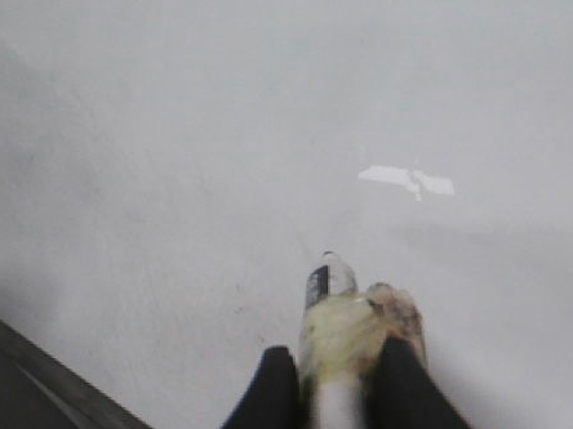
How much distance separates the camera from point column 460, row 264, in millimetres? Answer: 224mm
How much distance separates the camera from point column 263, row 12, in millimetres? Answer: 291mm
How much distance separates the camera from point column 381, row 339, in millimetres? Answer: 115mm
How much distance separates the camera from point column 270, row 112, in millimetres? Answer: 289mm
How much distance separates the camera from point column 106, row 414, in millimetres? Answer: 393mm
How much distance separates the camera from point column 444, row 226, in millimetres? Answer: 228mm
